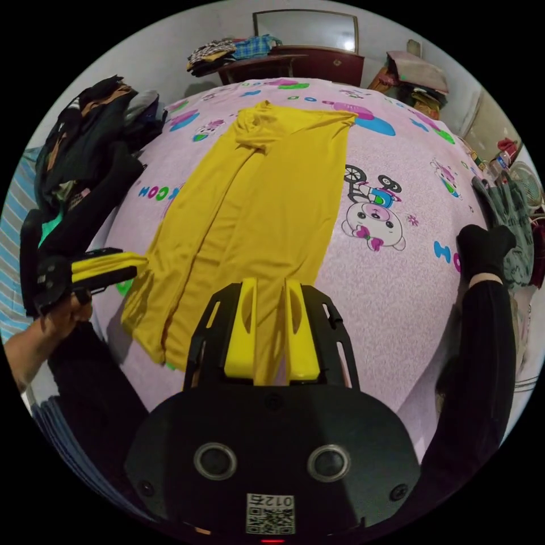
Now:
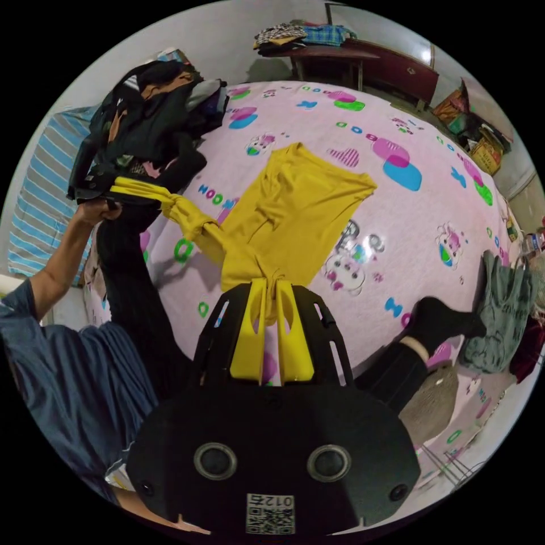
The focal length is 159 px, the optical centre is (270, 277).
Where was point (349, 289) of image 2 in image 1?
[392, 244]
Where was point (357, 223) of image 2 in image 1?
[359, 167]
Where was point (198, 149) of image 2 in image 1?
[138, 158]
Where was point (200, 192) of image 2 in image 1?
[140, 196]
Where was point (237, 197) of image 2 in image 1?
[184, 181]
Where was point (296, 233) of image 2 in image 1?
[287, 189]
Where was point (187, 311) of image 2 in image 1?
[148, 368]
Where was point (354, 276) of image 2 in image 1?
[389, 225]
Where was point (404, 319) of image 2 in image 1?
[456, 262]
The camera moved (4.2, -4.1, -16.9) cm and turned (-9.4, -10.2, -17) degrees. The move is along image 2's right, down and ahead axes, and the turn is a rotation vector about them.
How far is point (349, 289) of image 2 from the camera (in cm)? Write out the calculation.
Match in image 1: (392, 244)
Lens distortion: too large to triangulate
Depth by eye ≈ 31.1 cm
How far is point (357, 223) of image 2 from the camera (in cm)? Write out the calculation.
Match in image 1: (359, 167)
Lens distortion: too large to triangulate
Depth by eye ≈ 31.7 cm
